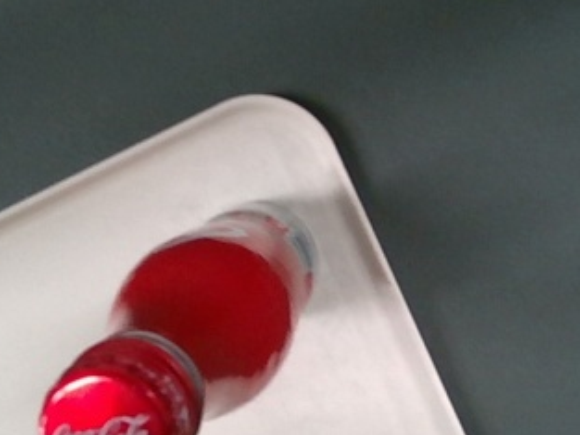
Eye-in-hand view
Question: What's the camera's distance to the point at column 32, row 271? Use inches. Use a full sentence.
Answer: The point at column 32, row 271 appears at a camera distance of 12.4 inches.

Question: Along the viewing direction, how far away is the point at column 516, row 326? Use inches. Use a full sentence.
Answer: From the lens, the point at column 516, row 326 is about 11.9 inches away.

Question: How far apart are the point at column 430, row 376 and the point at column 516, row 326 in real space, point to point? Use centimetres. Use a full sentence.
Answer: The straight-line distance between the point at column 430, row 376 and the point at column 516, row 326 is 4.2 centimetres.

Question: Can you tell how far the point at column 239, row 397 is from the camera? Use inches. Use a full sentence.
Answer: The z-distance from the camera to the point at column 239, row 397 is 7.4 inches.

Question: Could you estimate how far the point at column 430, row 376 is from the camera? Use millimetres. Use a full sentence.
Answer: The depth of the point at column 430, row 376 is 305 millimetres.

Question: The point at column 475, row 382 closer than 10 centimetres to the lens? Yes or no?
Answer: No.

